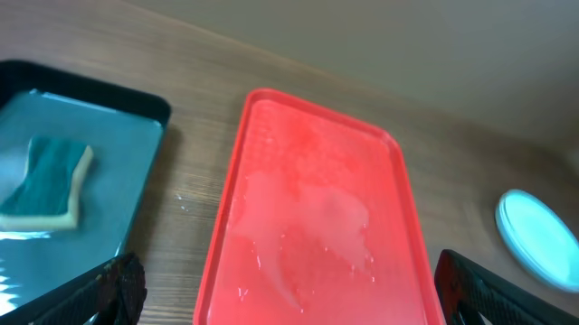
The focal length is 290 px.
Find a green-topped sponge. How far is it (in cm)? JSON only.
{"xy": [39, 208], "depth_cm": 25.7}
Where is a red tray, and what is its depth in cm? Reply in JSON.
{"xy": [318, 258], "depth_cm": 36.4}
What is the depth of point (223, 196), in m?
0.352
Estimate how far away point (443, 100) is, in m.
0.716
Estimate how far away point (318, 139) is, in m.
0.495
